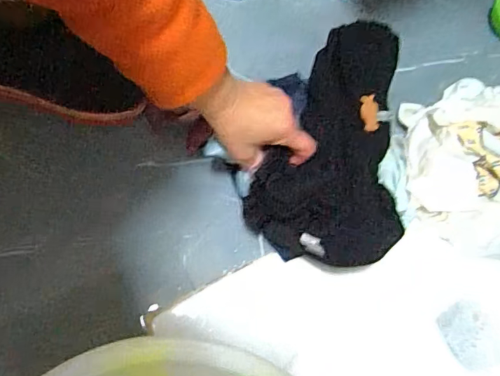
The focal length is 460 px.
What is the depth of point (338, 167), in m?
0.48
